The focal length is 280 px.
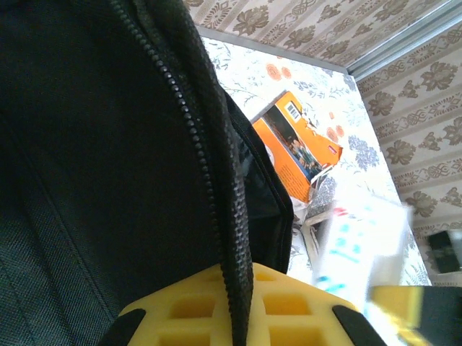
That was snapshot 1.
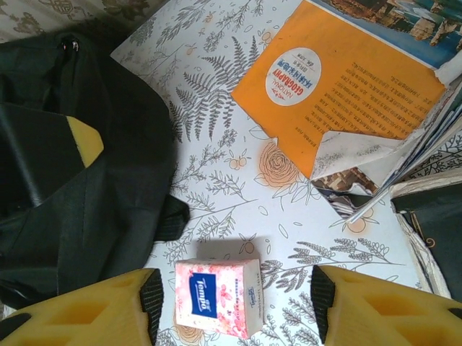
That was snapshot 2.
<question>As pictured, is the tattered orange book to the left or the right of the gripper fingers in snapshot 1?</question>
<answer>Right</answer>
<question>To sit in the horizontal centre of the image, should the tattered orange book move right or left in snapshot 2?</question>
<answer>Left</answer>
